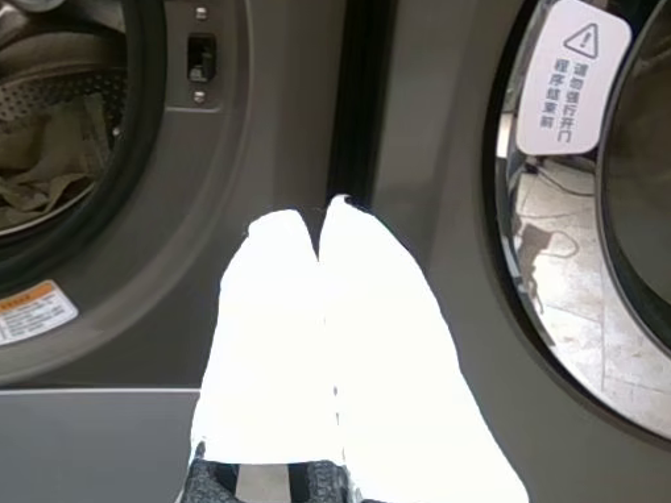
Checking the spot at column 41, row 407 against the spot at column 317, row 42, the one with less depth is the spot at column 317, row 42.
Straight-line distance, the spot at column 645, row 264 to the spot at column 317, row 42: 0.280 metres.
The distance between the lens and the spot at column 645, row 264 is 0.630 metres.
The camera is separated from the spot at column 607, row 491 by 0.740 metres.
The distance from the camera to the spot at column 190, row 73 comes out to 0.617 metres.
